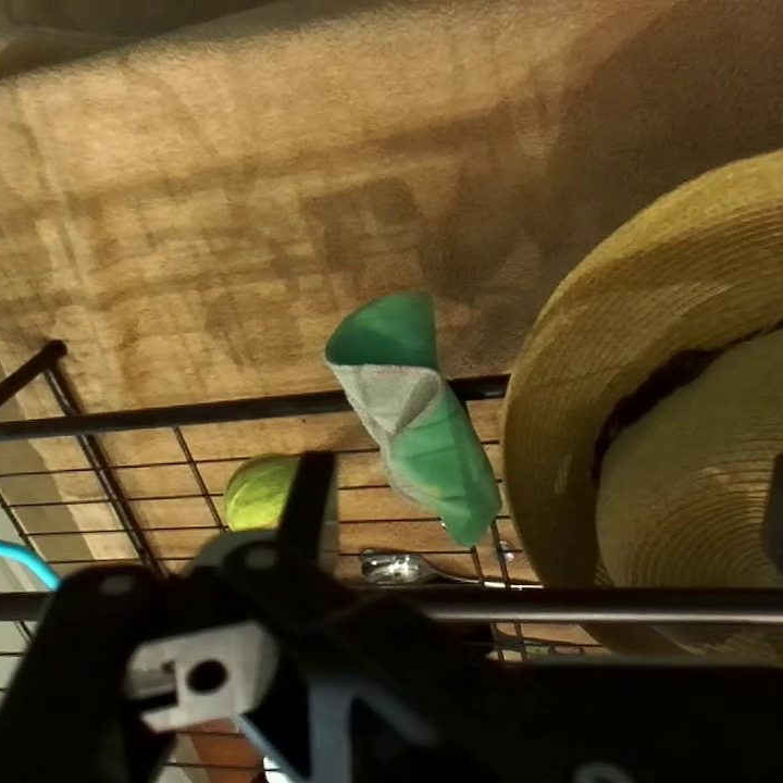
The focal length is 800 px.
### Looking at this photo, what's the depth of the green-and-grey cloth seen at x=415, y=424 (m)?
Approx. 0.456 m

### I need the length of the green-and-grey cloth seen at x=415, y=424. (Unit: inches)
Approx. 6.1 in

